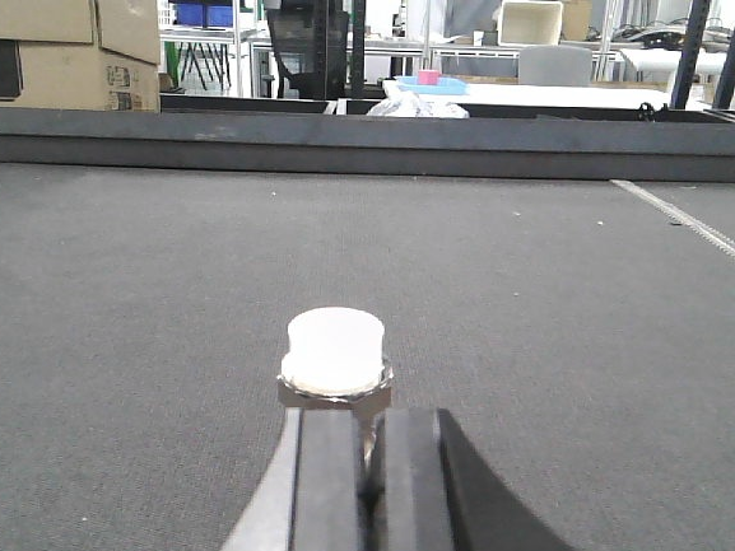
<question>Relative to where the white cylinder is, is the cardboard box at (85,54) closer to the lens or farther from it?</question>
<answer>farther</answer>
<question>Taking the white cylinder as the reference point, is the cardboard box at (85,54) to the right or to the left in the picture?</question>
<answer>left</answer>
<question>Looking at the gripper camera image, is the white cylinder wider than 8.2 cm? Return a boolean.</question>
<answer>false</answer>
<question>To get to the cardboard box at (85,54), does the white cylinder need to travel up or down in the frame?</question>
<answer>up</answer>
